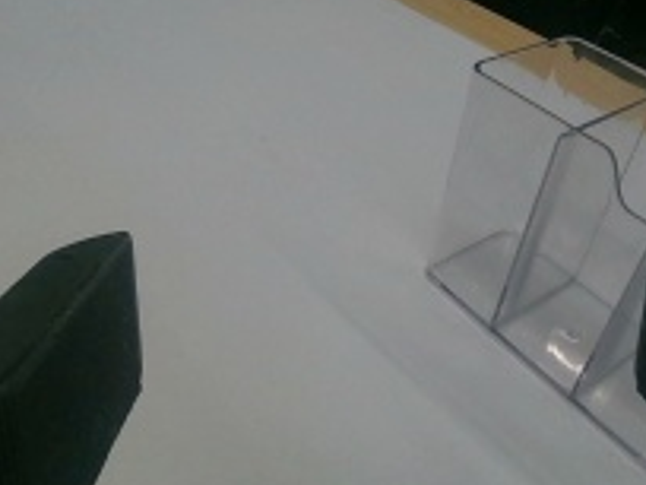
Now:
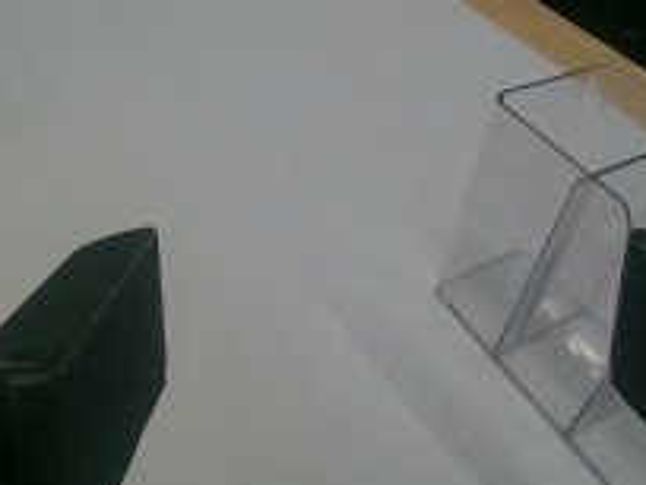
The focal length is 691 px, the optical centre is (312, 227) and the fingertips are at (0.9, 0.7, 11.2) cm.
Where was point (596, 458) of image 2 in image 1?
[604, 416]
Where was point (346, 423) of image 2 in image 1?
[352, 405]
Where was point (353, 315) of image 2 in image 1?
[346, 303]
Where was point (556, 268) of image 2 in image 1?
[541, 241]
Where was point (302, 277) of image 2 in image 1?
[291, 271]
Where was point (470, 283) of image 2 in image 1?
[460, 264]
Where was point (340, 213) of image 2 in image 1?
[323, 210]
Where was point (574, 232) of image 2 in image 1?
[556, 203]
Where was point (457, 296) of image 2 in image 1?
[449, 276]
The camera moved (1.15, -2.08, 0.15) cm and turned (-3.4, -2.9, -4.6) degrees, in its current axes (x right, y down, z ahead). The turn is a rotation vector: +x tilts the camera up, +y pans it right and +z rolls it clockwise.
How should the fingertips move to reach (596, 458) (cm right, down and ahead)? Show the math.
Match in image 1: (604, 416)
Lens distortion: small
With the camera's turn undone = (604, 416) rotated by (3.4, 2.9, 4.6) degrees = (626, 401)
Disparity in y = 401 - 458 = -57 px
Pixels from centre = 401 - 227 = 174 px
Depth = (focal length * move down - pixels from centre * move ahead) / disparity = (691 * (-2.08) - 174 * 0.15) / (-57) = (-1437.28 - 26.1) / (-57) = -1463.38 / (-57) = 25.7 cm
Right of the camera = (x - centre x) * depth / focal length = (596 - 312) * 25.7 / 691 = 10.6 cm
Down from the camera = (y - centre y) * depth / focal length = (458 - 227) * 25.7 / 691 = 8.6 cm
From the fingertips = (right, down, depth) - fingertips = (10.6, 8.6, 25.7) - (0.9, 0.7, 11.2) = (9.7, 7.9, 14.5) cm
Between the fingers? no
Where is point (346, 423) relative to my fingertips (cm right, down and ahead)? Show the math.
Match in image 1: (352, 405)
Lens distortion: small
With the camera's turn undone = (352, 405) rotated by (3.4, 2.9, 4.6) degrees = (374, 366)
Disparity in y = 366 - 423 = -57 px
Pixels from centre = 366 - 227 = 139 px
Depth = (focal length * move down - pixels from centre * move ahead) / disparity = (691 * (-2.08) - 139 * 0.15) / (-57) = (-1437.28 - 20.85) / (-57) = -1458.13 / (-57) = 25.6 cm
Right of the camera = (x - centre x) * depth / focal length = (346 - 312) * 25.6 / 691 = 1.3 cm
Down from the camera = (y - centre y) * depth / focal length = (423 - 227) * 25.6 / 691 = 7.3 cm
From the fingertips = (right, down, depth) - fingertips = (1.3, 7.3, 25.6) - (0.9, 0.7, 11.2) = (0.4, 6.6, 14.4) cm
Between the fingers? no
